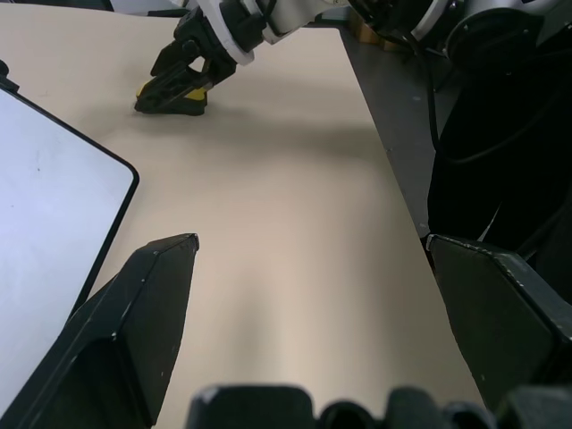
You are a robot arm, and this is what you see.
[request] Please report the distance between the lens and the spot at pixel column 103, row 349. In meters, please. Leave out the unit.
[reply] 0.057
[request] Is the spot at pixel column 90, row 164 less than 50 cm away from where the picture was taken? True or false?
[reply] True.
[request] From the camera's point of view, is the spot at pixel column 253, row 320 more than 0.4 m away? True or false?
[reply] False.
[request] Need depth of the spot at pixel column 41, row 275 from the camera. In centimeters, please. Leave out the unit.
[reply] 17.6
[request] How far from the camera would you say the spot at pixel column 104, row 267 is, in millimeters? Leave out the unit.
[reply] 227
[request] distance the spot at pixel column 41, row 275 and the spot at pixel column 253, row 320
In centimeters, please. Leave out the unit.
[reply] 11.4
